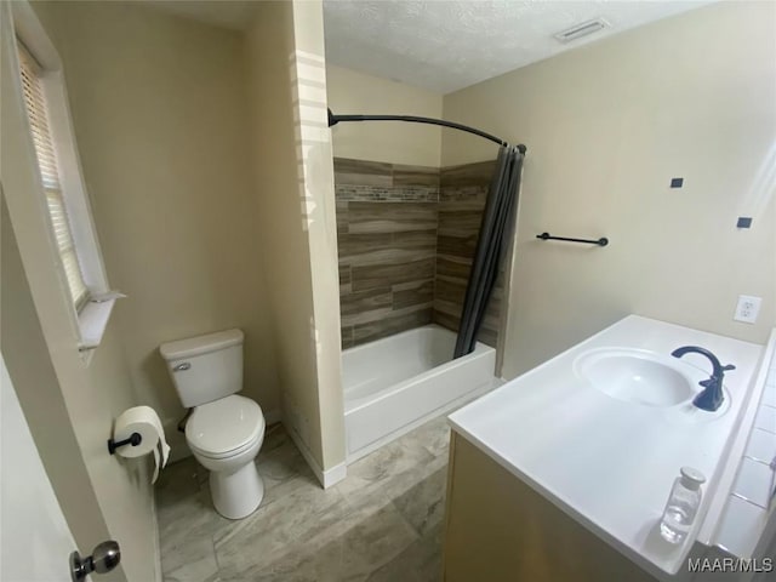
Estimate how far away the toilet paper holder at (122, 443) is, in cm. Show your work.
Edge pixels: (107, 448), (142, 438)
True size ≈ 11.5 cm
Size in pixels = √((142 - 107)² + (448 - 438)²) = 36 px
Focal length ≈ 320 px
Depth = focal length × true size / size in pixels = 320 × 11.5 / 36 = 102.2 cm
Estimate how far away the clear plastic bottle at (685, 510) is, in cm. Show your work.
Edge pixels: (695, 469), (669, 543)
True size ≈ 15.3 cm
Size in pixels = √((695 - 669)² + (543 - 469)²) = 78 px
Depth = focal length × true size / size in pixels = 320 × 15.3 / 78 = 62.8 cm
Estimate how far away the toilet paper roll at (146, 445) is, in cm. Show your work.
Edge pixels: (116, 418), (168, 459)
True size ≈ 22.2 cm
Size in pixels = √((168 - 116)² + (459 - 418)²) = 66 px
Depth = focal length × true size / size in pixels = 320 × 22.2 / 66 = 107.6 cm
